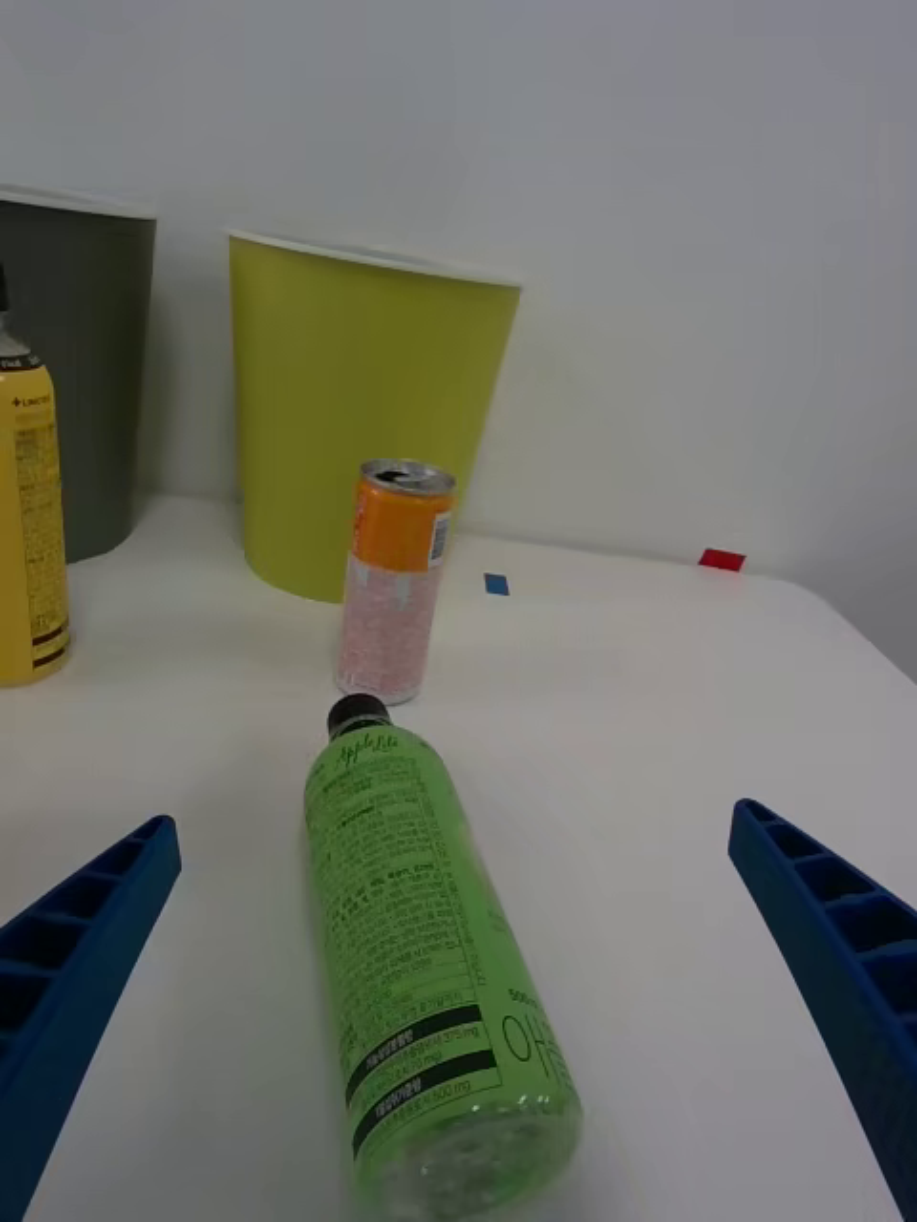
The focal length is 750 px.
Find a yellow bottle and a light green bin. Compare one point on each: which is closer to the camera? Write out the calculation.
Yellow bottle: pixel (29, 526), depth ≈ 36.1 cm
Light green bin: pixel (362, 413), depth ≈ 46.8 cm
Compare the depths: 36.1 < 46.8
Closer: yellow bottle
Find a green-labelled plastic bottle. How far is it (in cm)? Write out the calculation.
Position in the image: (421, 938)
Edge pixels: (323, 974), (515, 943)
Apparent size = √((515 − 323)² + (974 − 943)²) = 194 px
True size ≈ 6.4 cm
Depth = focal length × true size / apparent size = 750 × 6.4 / 194 = 24.7 cm
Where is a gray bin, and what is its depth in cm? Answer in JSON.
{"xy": [77, 361], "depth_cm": 46.2}
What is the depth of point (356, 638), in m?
0.419
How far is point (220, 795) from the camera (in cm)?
35.3
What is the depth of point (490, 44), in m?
0.525
